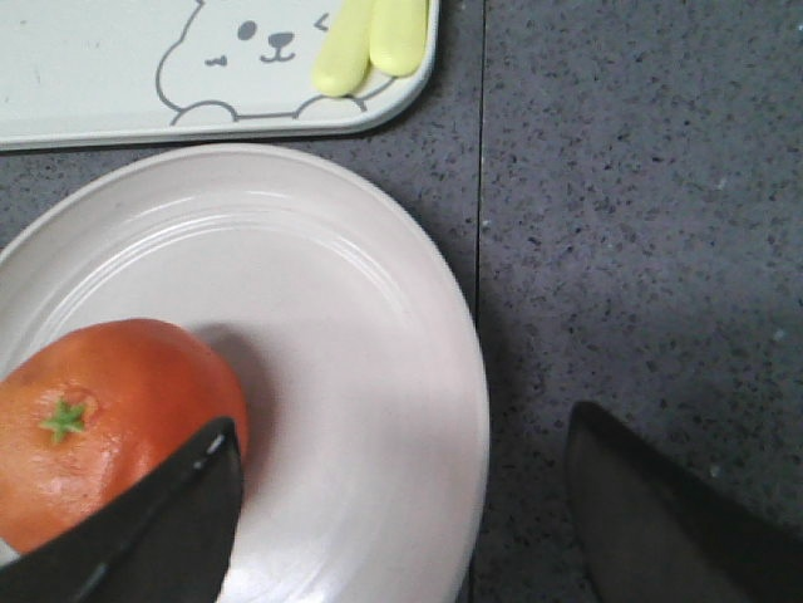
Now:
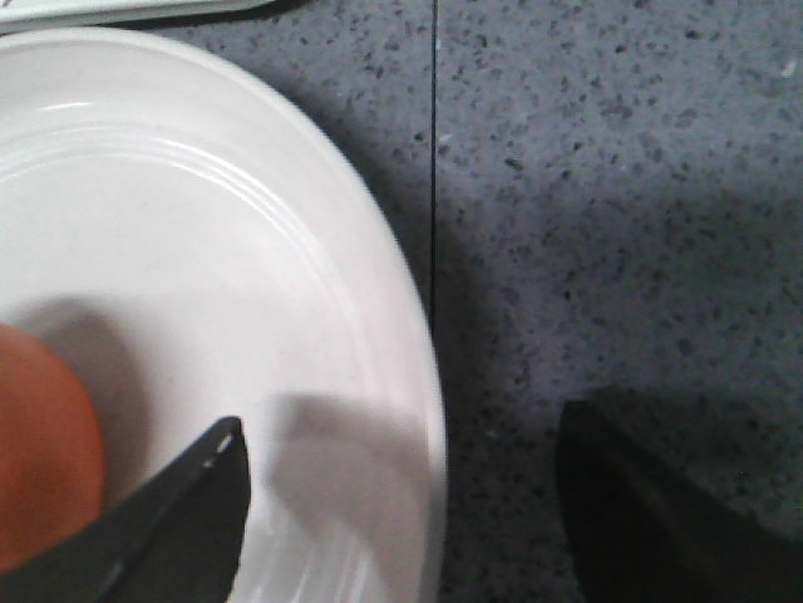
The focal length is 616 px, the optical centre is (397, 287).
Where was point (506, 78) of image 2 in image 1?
[529, 183]
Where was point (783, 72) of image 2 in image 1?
[718, 186]
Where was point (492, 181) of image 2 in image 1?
[519, 252]
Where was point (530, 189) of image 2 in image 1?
[545, 258]
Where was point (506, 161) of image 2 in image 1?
[529, 238]
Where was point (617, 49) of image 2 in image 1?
[606, 167]
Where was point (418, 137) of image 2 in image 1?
[468, 221]
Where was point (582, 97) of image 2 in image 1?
[582, 198]
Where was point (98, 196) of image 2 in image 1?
[242, 255]
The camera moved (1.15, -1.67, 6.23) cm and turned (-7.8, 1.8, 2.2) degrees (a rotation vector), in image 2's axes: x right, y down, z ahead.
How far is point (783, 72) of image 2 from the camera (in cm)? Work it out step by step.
In image 1: (718, 186)
Lens distortion: small
With the camera's turn undone = (718, 186) rotated by (7.8, -1.8, -2.2) degrees = (698, 87)
Parallax in x = 698 - 783 = -85 px
Pixels from centre = 698 - 397 = 301 px
Depth = (focal length * move right - pixels from centre * move ahead) / parallax = (616 * 1.15 - 301 * 6.23) / (-85) = (708.4 - 1875.23) / (-85) = -1166.83 / (-85) = 13.7 cm
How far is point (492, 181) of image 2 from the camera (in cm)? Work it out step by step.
In image 1: (519, 252)
Lens distortion: small
With the camera's turn undone = (519, 252) rotated by (7.8, -1.8, -2.2) degrees = (498, 163)
Parallax in y = 163 - 181 = -18 px
Pixels from centre = 163 - 287 = -124 px
Depth = (focal length * move down - pixels from centre * move ahead) / parallax = (616 * (-1.67) - (-124) * 6.23) / (-18) = (-1028.72 - (-772.52)) / (-18) = -256.2 / (-18) = 14.2 cm
